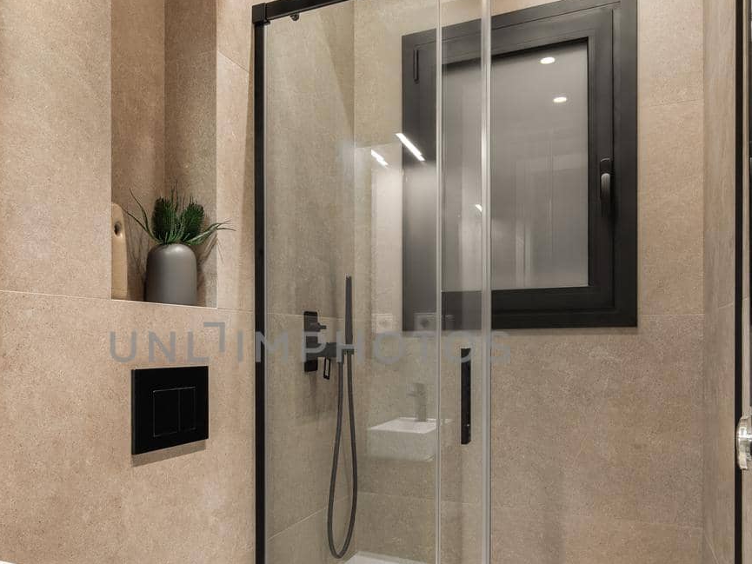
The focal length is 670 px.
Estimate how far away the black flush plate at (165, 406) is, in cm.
151.9
